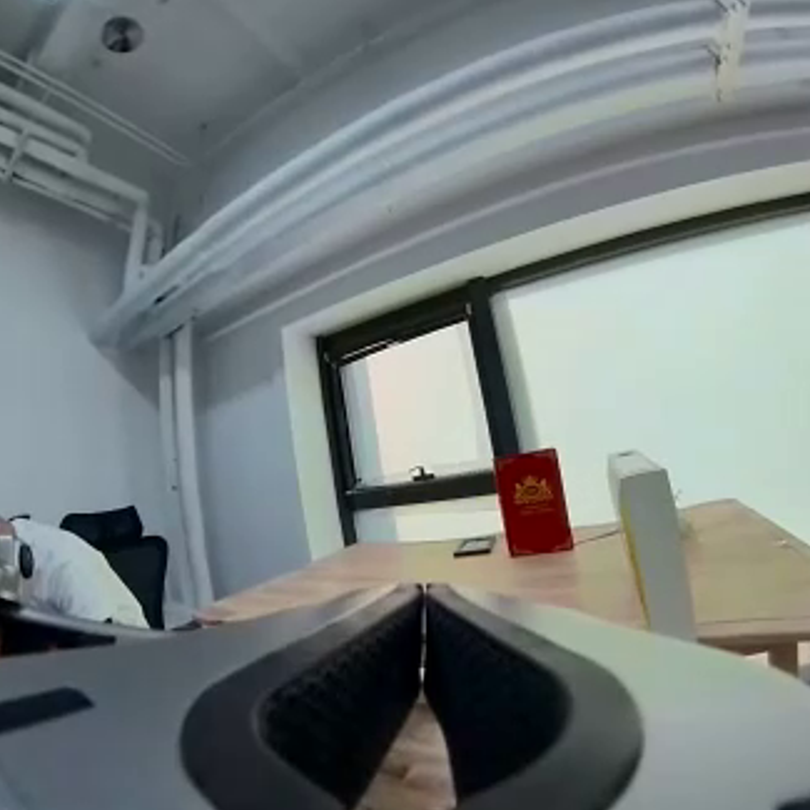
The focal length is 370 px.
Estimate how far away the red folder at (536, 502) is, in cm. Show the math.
True size ~ 16.6 cm
Endpoints: (502, 508), (564, 499)
Apparent size = sqrt((564 - 502)**2 + (508 - 499)**2) = 63 px
Distance = focal length * true size / apparent size = 370 * 16.6 / 63 = 97.5 cm
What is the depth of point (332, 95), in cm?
167.1
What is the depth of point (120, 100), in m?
1.560
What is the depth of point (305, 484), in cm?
170.1
